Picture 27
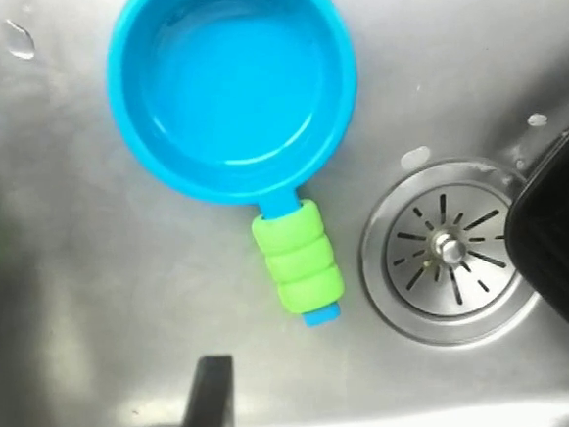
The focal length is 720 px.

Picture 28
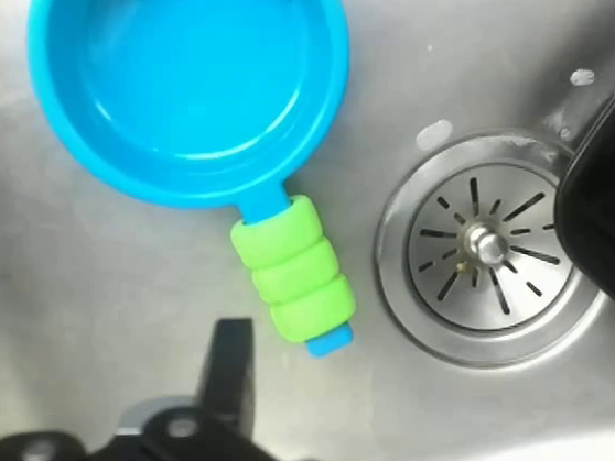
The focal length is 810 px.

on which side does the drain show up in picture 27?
right
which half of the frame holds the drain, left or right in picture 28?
right
